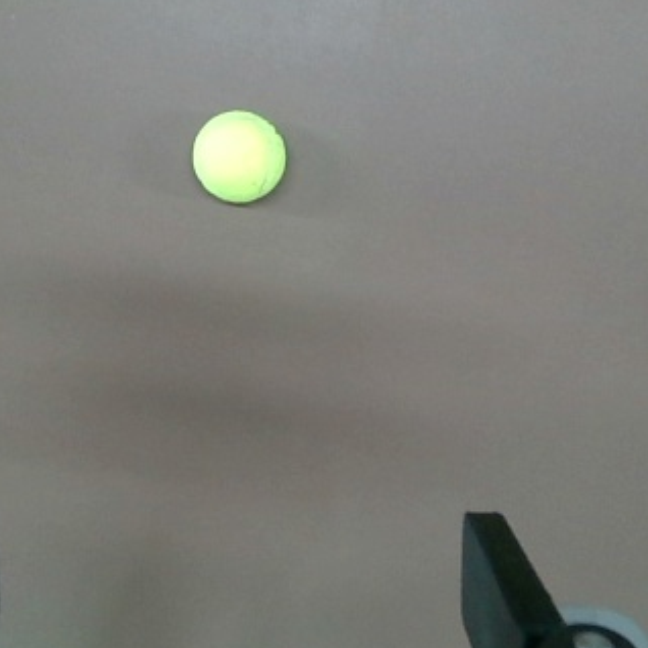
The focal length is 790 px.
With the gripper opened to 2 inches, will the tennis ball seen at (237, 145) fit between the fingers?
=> no
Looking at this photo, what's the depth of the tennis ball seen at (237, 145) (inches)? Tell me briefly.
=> Approximately 21.8 inches.
